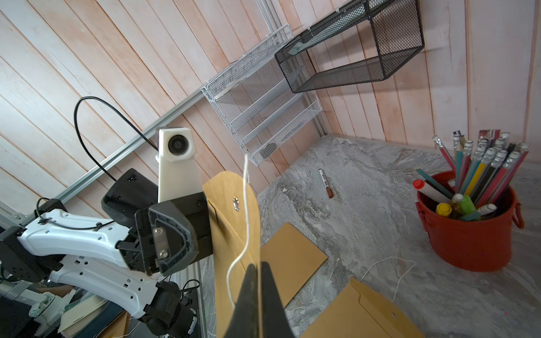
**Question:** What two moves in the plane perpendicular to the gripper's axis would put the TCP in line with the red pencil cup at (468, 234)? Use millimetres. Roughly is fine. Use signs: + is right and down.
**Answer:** [285, 105]

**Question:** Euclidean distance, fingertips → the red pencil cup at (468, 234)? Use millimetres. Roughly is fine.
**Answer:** 332

